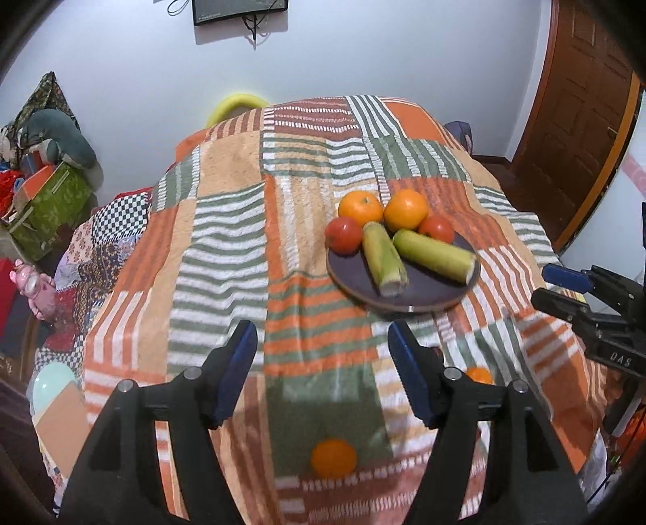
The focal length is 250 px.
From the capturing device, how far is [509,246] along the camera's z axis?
311 mm

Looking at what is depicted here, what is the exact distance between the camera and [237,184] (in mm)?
381

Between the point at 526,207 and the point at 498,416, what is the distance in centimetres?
200.7

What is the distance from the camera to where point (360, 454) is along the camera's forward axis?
16.7 centimetres

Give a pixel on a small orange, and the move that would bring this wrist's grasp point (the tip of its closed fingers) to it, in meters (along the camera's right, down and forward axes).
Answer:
(334,457), offset (0.008, 0.118, 0.017)

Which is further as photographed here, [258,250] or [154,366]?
[258,250]

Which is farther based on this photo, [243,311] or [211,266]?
[211,266]

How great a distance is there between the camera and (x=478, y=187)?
0.434 metres

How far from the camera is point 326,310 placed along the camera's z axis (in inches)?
10.28

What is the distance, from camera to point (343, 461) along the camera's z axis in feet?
0.480

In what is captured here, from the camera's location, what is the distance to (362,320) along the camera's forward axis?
0.828 ft

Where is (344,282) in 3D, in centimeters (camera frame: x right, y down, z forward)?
(2.2, 2.4, 26.6)

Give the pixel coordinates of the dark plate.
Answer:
(424, 296)

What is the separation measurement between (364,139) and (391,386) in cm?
43.3

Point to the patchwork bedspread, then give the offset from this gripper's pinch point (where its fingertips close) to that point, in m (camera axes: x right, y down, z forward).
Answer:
(227, 242), offset (-0.139, -0.061, 0.207)

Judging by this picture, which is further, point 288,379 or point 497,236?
point 497,236

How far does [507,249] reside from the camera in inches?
12.05

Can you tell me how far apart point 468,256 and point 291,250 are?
0.203 metres

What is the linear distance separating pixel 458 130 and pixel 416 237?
4.295 feet

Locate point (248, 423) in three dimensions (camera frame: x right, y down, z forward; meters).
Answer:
(-0.064, 0.138, 0.170)
